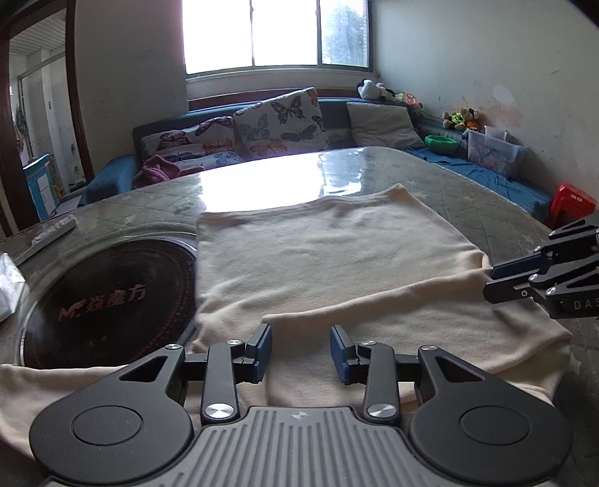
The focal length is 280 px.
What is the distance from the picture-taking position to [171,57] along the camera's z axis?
51.32 inches

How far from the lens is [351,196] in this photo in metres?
0.38

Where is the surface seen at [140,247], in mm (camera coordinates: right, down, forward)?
(-193, -20, 294)

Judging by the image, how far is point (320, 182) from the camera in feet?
1.39

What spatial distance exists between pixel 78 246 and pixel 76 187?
4.03 meters

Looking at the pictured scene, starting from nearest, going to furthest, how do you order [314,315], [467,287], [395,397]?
[395,397]
[314,315]
[467,287]

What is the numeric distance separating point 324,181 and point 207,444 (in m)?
0.42

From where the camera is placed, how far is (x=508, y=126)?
143.1 centimetres

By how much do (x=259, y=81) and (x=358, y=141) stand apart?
1.13 m

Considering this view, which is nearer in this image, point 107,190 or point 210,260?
point 210,260

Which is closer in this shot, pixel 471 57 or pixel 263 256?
pixel 263 256

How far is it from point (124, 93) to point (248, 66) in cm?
129.1

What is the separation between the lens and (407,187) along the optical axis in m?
0.41

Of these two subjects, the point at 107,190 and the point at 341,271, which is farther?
the point at 107,190

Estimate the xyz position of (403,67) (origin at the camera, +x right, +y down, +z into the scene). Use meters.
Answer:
(1.023, -1.954, 2.119)

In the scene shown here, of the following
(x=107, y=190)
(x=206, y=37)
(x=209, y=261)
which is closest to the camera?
(x=209, y=261)

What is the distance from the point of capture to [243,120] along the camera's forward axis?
1.58 meters

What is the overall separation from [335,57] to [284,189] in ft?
9.40

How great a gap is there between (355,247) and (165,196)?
33.2 cm

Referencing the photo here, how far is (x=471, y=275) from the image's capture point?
0.670 ft

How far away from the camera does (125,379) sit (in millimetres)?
68

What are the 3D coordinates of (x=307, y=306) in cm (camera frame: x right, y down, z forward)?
(0.5, 3.2, 20.6)

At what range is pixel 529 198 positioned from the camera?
115.4 centimetres
